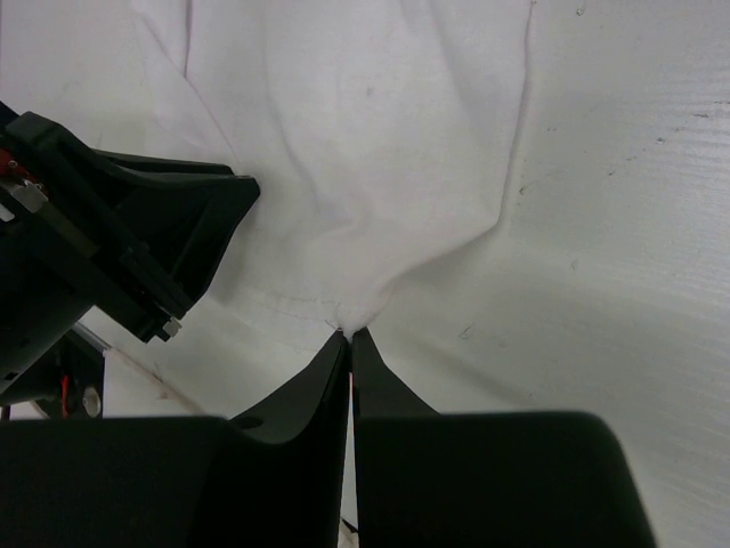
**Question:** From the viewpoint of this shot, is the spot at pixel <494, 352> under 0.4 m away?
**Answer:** yes

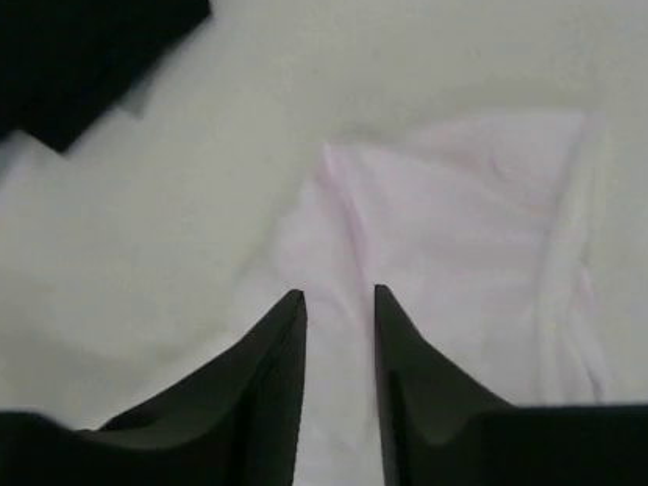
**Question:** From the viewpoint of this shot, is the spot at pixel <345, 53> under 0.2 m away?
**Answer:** no

